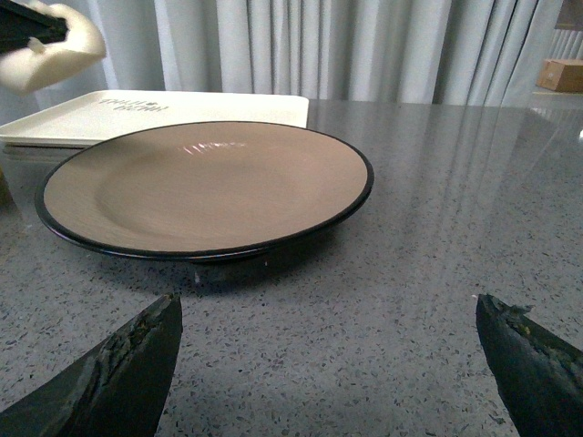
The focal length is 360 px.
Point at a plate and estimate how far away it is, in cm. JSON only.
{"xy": [209, 187], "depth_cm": 29.4}
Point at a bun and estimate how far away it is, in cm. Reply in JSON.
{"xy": [50, 55], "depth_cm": 23.7}
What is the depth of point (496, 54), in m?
0.621
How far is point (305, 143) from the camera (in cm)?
31.5
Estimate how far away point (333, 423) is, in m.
0.147
